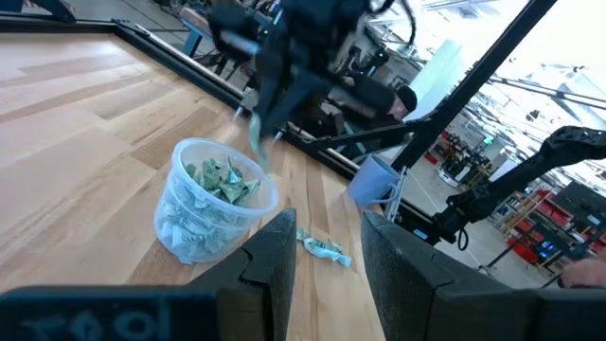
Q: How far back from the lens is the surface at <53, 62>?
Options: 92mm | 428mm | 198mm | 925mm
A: 428mm
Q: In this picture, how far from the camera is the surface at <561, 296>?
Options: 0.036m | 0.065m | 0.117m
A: 0.036m
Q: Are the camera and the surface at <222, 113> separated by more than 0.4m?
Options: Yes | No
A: Yes
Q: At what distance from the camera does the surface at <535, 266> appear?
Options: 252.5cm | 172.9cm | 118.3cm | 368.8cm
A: 368.8cm
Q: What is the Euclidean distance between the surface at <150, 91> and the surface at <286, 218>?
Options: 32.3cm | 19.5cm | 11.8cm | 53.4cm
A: 53.4cm
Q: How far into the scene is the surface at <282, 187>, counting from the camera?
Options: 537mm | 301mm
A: 537mm
